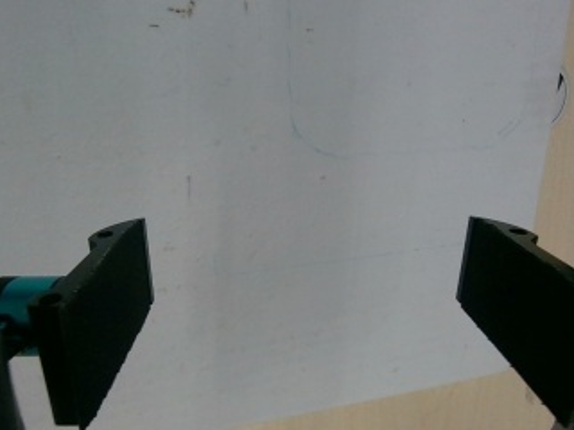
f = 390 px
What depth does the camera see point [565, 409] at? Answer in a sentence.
The scene depth at point [565, 409] is 7.7 centimeters.
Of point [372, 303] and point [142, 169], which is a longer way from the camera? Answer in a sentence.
Between point [372, 303] and point [142, 169], the greater distance from the camera belongs to point [372, 303].
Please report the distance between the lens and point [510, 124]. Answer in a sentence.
From the viewpoint of this photo, point [510, 124] is 28.8 centimeters away.
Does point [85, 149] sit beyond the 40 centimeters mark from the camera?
no
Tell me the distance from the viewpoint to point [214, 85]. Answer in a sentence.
The camera's distance to point [214, 85] comes out to 21.9 centimeters.
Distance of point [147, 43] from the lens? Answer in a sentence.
The depth of point [147, 43] is 20.4 centimeters.
